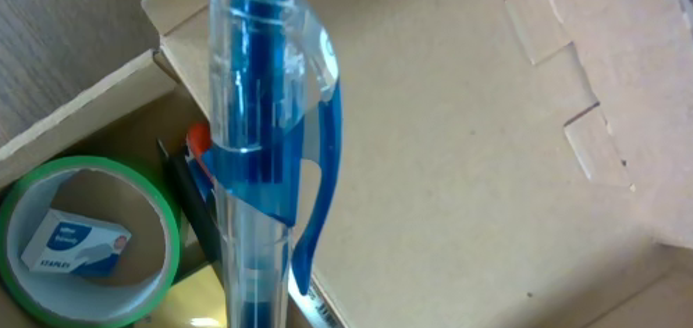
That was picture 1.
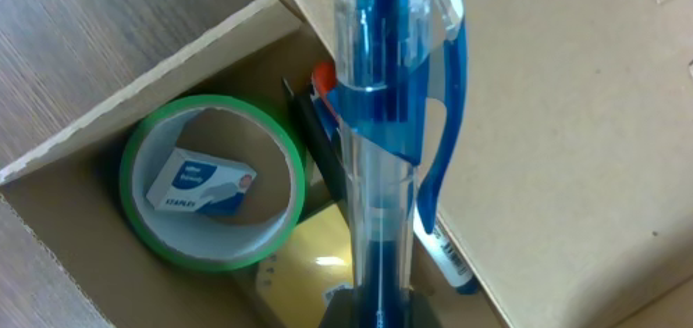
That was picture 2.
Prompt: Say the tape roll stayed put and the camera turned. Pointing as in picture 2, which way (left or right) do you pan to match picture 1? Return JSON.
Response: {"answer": "right"}

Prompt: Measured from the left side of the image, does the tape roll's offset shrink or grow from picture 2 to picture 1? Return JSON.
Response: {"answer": "shrink"}

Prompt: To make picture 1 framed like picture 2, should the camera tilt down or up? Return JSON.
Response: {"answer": "down"}

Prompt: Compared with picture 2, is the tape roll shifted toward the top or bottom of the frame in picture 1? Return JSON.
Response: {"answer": "bottom"}

